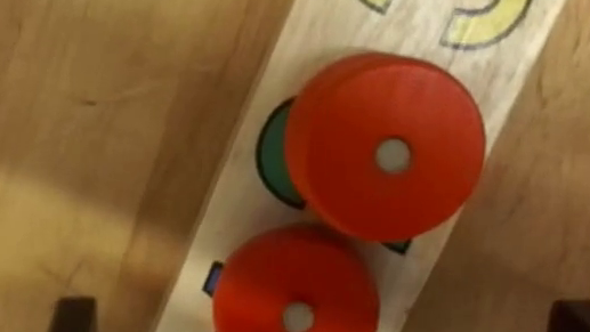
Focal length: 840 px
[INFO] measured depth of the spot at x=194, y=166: 7.7 in
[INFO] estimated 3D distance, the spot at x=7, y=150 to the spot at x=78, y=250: 1.1 in
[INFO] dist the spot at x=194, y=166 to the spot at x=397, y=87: 2.1 in
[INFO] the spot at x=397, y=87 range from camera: 6.5 in
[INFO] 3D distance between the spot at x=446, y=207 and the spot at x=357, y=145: 0.9 in
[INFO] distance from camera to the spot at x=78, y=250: 7.6 in
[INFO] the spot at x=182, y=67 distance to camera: 7.5 in
